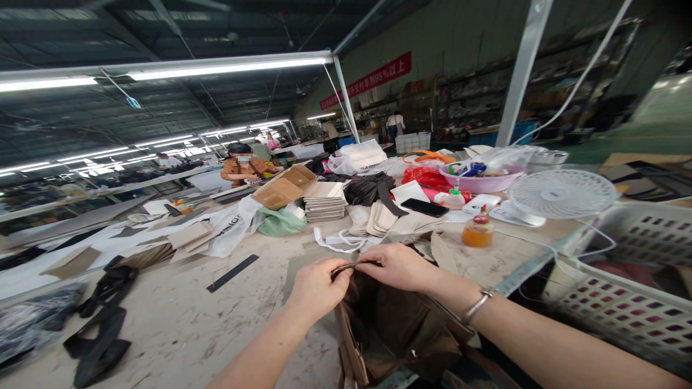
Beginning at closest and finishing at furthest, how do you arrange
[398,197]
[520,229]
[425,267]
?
[425,267] → [520,229] → [398,197]

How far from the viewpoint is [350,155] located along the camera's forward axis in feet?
3.88

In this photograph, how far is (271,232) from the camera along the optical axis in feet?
2.30

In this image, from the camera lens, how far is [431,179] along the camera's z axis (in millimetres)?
775

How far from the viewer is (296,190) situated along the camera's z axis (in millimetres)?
694

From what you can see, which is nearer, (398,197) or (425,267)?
(425,267)

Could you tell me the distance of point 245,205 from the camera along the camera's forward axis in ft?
2.29

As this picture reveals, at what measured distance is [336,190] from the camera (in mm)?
779

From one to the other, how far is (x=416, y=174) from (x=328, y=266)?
700mm

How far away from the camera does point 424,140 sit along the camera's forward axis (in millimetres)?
3757

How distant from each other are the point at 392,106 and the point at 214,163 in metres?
5.78

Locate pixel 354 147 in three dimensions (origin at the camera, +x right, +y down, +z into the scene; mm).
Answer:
(98, -492, 1194)

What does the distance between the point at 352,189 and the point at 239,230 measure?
1.793 feet

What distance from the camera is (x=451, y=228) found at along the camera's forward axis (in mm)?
543

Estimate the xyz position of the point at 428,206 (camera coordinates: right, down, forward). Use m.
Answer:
(0.348, 0.038, 0.665)

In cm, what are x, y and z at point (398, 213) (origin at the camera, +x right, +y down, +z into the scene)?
(22.8, 7.0, 65.9)

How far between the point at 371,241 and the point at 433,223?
22.5 centimetres

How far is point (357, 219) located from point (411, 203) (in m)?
0.27

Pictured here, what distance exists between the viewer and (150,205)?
1260mm

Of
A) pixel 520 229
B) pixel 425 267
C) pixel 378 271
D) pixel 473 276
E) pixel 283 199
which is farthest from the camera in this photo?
pixel 283 199

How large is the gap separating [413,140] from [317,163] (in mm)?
3417

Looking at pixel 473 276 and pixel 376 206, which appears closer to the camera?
pixel 473 276
